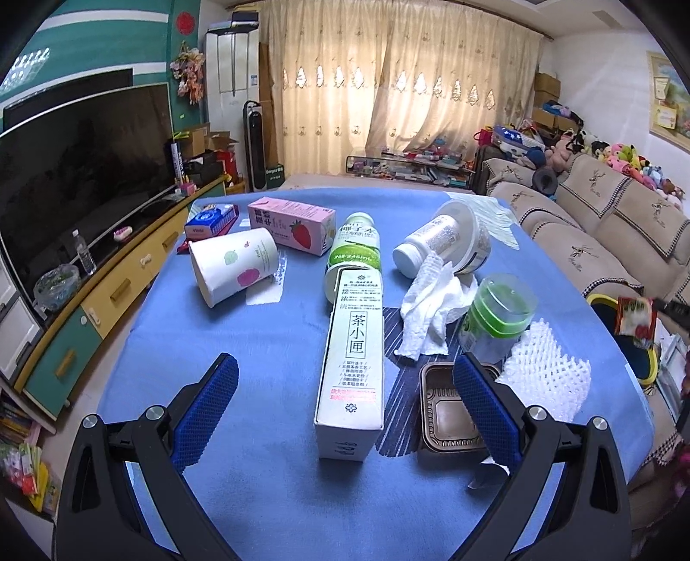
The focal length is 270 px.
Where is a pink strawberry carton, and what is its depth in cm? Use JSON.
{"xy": [302, 226], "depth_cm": 31.5}
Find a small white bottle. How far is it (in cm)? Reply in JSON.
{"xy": [439, 236], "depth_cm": 28.2}
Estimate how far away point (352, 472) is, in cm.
14.3
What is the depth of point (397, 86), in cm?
212.6
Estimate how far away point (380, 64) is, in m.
1.99
